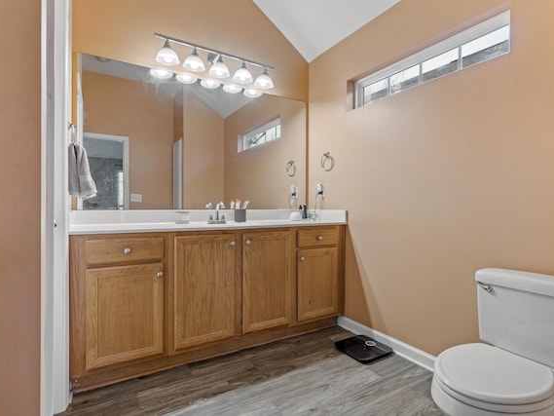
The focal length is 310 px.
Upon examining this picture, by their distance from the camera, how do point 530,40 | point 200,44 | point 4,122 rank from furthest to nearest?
point 200,44
point 530,40
point 4,122

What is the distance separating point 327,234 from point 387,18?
1.63m

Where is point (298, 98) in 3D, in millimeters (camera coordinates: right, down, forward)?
(208, -1041, 2922)

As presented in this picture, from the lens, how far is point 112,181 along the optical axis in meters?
2.16

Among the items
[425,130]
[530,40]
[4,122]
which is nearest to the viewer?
[4,122]

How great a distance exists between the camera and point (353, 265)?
8.11ft

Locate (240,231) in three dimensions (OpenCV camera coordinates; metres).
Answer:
(-0.24, 0.16, 2.07)

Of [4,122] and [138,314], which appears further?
[138,314]

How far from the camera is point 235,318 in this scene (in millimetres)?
2054

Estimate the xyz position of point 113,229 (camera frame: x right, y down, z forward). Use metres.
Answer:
(-0.88, 0.12, 1.68)

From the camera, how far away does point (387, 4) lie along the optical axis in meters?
2.12

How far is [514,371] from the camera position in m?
1.13

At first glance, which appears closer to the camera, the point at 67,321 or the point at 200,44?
the point at 67,321

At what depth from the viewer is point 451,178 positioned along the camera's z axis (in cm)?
176

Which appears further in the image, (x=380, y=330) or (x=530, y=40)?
(x=380, y=330)

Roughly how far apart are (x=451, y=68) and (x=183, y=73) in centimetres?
188

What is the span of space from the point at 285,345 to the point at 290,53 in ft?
8.30

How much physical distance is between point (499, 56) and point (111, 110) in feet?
7.85

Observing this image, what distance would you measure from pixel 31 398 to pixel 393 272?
1985 millimetres

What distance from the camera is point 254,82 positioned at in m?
2.70

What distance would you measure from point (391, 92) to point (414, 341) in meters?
1.77

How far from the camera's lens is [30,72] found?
2.14ft

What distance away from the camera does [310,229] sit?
2.38 m
